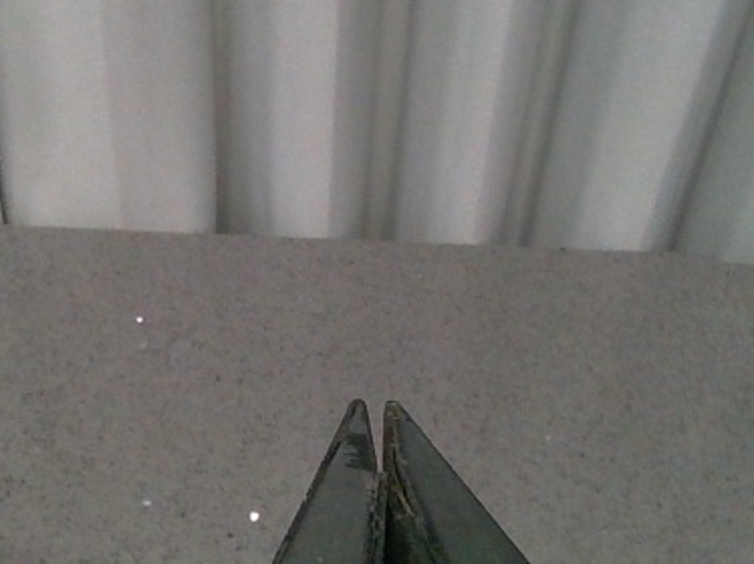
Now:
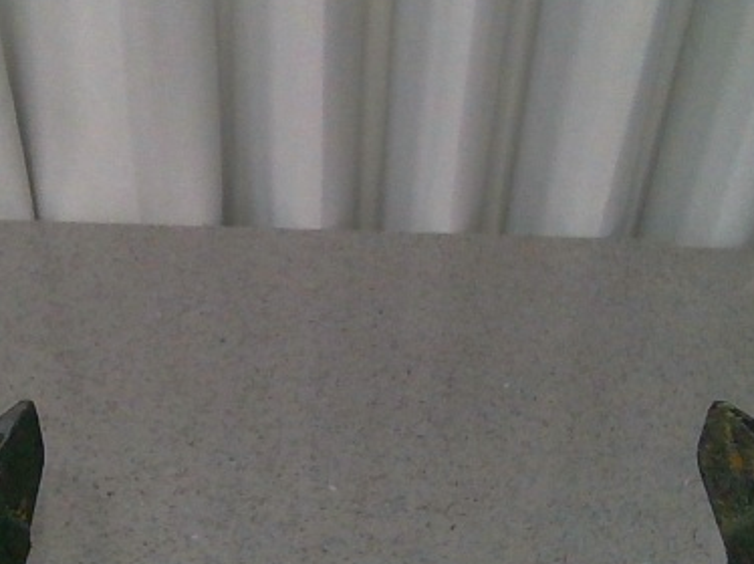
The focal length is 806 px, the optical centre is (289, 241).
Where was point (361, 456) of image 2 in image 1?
hidden
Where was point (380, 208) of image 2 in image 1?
[393, 214]
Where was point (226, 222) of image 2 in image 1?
[221, 228]
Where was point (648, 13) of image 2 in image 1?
[711, 0]
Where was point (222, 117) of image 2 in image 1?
[217, 111]
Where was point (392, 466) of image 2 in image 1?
hidden
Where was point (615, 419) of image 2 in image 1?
[678, 483]
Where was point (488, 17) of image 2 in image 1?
[527, 1]
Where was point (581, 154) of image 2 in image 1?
[623, 158]
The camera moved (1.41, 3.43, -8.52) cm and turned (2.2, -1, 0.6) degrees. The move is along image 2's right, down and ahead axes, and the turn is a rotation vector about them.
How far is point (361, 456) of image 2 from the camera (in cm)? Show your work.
In image 1: hidden, so can't triangulate
Estimated depth: about 49.2 cm
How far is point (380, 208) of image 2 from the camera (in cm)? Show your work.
In image 1: (393, 214)
Lens distortion: small
Without the rotation = (393, 214) rotated by (-2.2, 1, -0.6) degrees = (407, 244)
Parallax in y = 244 - 208 = 36 px
Pixels from centre = 244 - 241 = 3 px
Depth = (focal length * move down - pixels from centre * move ahead) / parallax = (806 * 3.43 - 3 * (-8.52)) / 36 = (2764.58 - (-25.56)) / 36 = 2790.14 / 36 = 77.5 cm
